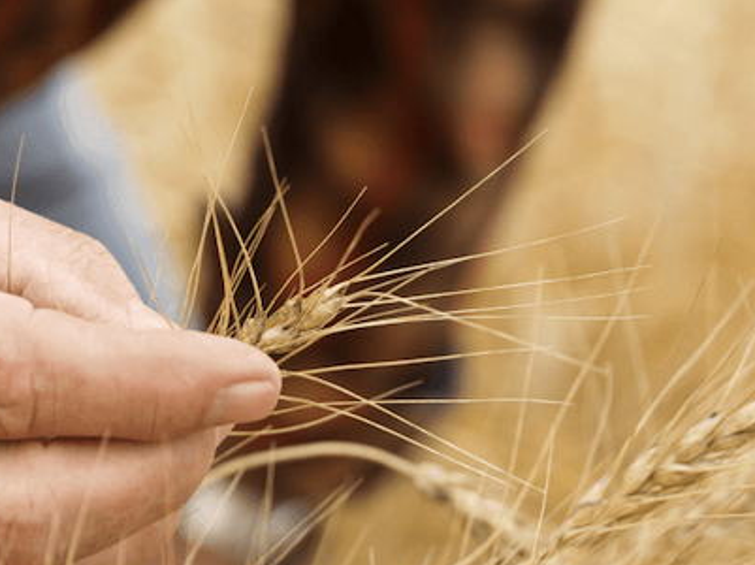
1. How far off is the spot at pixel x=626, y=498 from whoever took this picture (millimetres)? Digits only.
176
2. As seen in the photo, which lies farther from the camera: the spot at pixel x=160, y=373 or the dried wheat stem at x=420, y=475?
dried wheat stem at x=420, y=475
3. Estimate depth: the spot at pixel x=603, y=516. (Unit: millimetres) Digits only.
177
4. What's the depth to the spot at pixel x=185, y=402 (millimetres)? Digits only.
162
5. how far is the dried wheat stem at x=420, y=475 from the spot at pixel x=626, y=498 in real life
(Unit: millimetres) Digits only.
59
